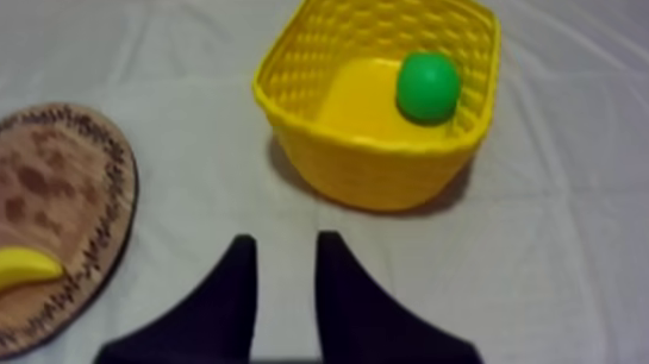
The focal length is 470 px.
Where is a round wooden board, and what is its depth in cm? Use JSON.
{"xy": [47, 173], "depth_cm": 43.1}
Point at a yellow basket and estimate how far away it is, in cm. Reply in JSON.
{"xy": [368, 173], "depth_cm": 32.6}
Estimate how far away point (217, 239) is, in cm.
37.6
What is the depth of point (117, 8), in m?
0.615
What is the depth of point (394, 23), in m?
0.461
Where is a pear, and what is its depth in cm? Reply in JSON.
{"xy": [429, 87], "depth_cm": 40.8}
